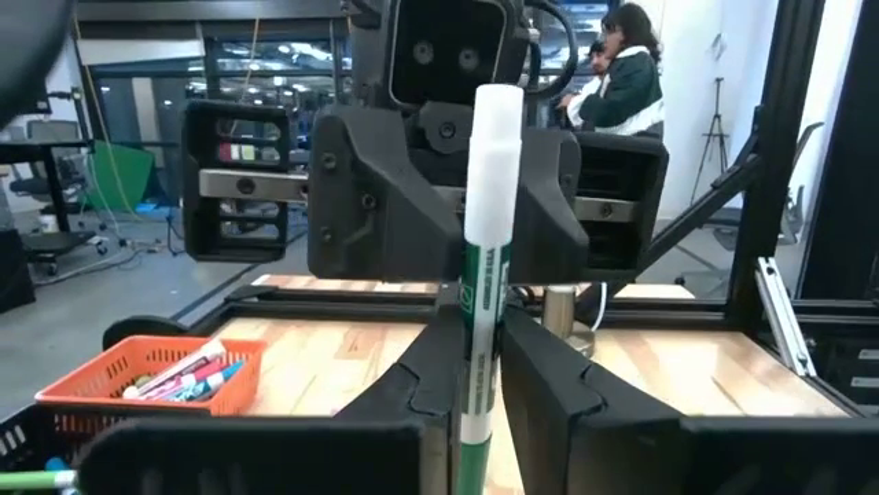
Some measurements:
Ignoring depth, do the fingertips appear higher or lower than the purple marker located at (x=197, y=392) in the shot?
Higher.
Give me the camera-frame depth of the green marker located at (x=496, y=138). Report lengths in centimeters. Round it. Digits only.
9
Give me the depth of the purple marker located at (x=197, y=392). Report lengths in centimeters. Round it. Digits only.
41
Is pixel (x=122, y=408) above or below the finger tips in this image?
Below.
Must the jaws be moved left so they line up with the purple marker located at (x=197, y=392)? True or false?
True.
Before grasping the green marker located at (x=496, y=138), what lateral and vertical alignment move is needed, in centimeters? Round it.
right: 0, up: 5
